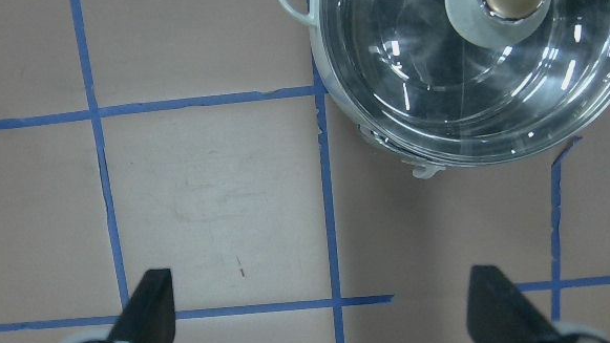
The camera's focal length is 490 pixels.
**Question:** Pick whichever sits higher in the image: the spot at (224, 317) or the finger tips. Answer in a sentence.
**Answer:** In the image, the finger tips appear higher than the spot at (224, 317).

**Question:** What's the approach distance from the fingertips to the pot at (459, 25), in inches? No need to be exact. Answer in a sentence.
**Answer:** For the fingertips to be even with the pot at (459, 25), the arm must advance 8in.

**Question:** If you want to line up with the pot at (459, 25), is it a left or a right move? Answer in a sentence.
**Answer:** Measured against the claw, the pot at (459, 25) lies right.

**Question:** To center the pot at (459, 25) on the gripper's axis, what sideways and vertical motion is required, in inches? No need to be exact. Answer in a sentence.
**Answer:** The sideways and vertical offset from the gripper's axis to the pot at (459, 25) is 4in to the right and 4in up.

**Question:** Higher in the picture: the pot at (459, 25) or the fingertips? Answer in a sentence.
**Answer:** In the picture, the pot at (459, 25) appears higher than the fingertips.

